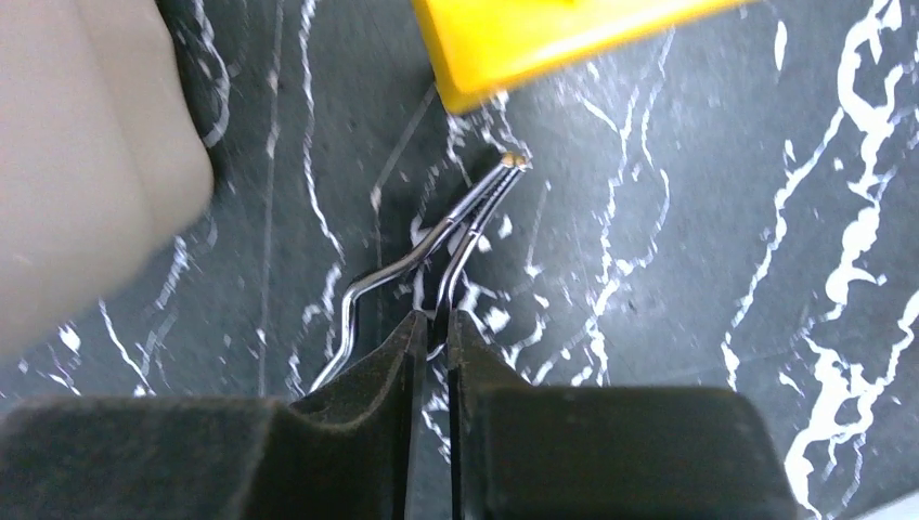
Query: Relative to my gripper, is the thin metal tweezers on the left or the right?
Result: Right
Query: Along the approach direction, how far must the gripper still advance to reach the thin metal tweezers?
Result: 19 millimetres
